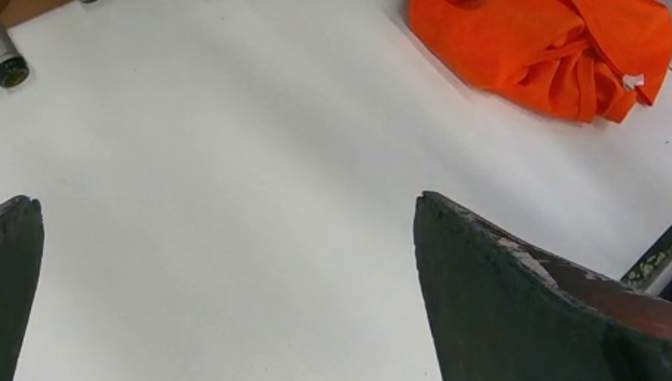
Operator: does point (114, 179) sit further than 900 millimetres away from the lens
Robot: no
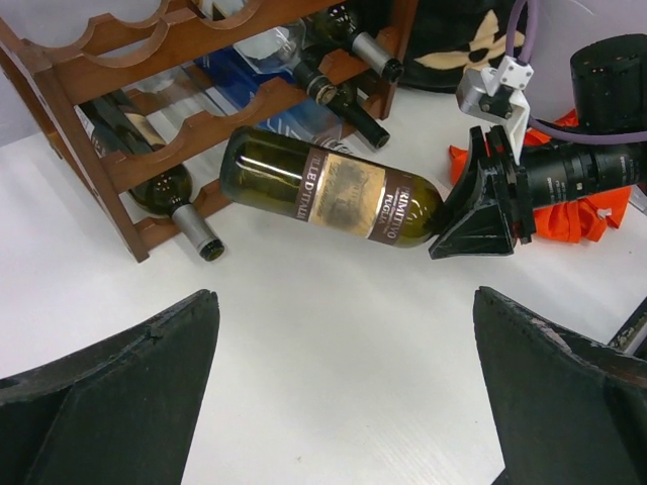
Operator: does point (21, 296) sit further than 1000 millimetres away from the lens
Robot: no
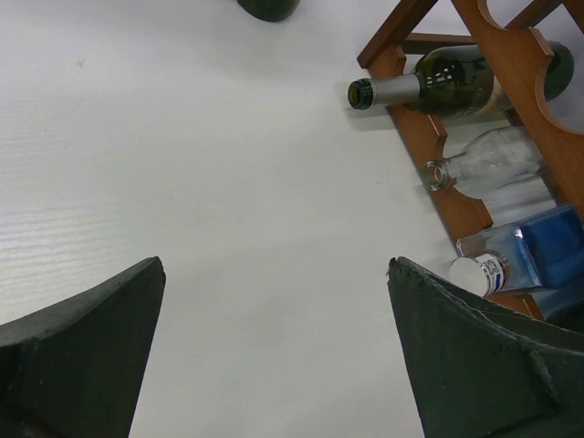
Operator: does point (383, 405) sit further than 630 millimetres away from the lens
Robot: no
